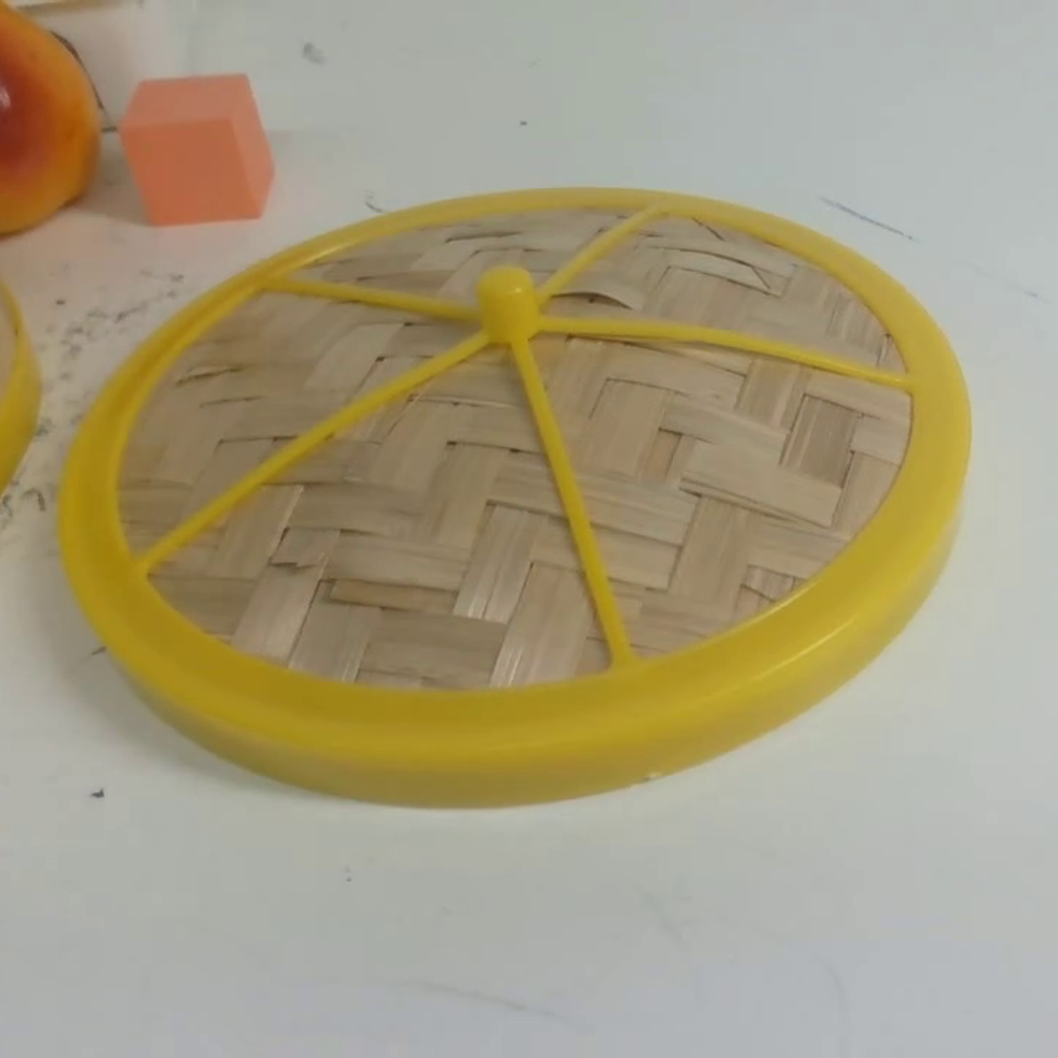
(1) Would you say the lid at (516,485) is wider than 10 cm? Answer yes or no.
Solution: yes
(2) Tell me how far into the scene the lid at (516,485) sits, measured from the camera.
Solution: about 30.0 cm
